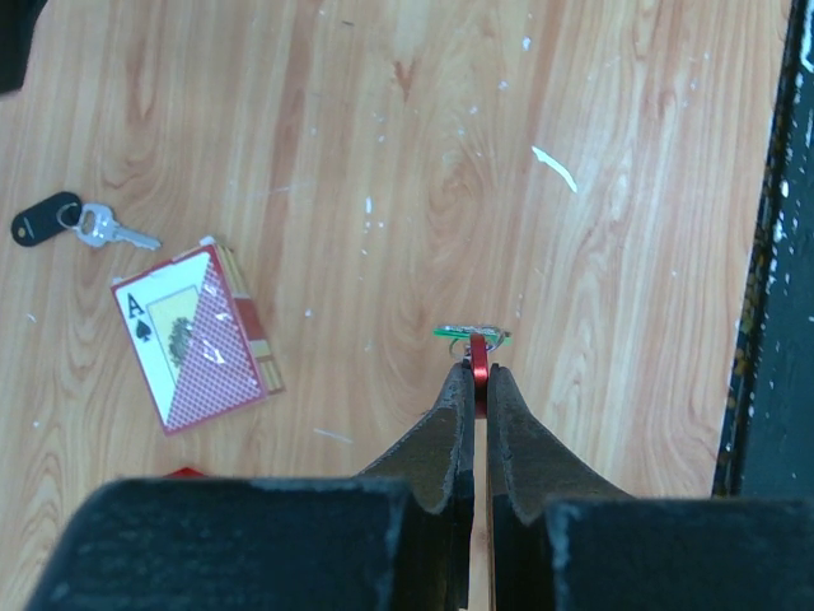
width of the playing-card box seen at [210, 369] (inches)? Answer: roughly 2.7 in
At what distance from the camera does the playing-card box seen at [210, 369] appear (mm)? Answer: roughly 298 mm
